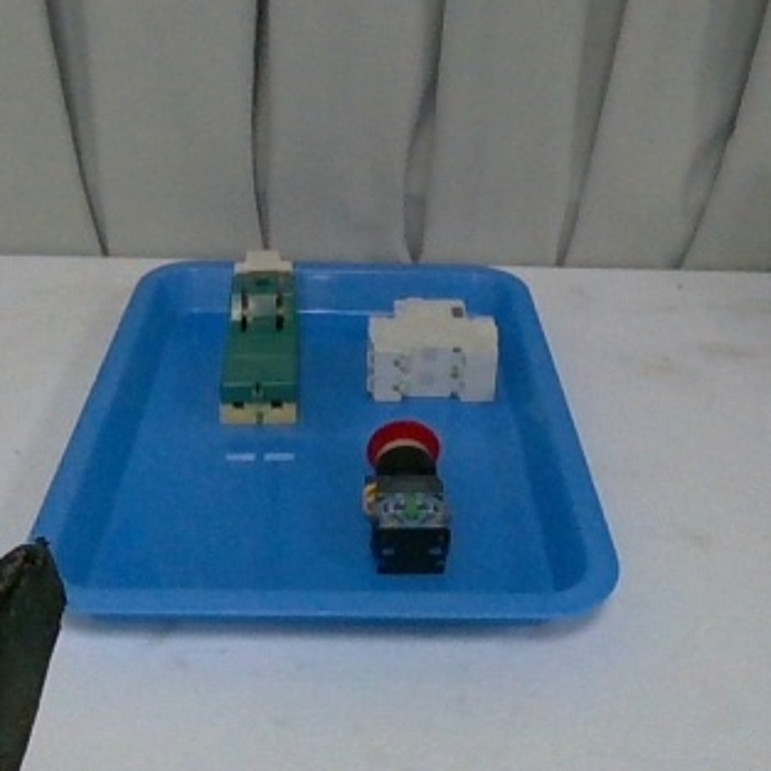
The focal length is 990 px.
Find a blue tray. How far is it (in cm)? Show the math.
Position in the image: (176, 511)
Opposite edges: (70, 442), (577, 442)
Size in the image = 577 - 70 = 507 px
Real size ≈ 25.9 cm
Distance = focal length × real size / size in the image = 990 × 25.9 / 507 = 50.6 cm
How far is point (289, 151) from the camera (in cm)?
67.5
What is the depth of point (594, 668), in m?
0.420
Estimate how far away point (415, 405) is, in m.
0.587
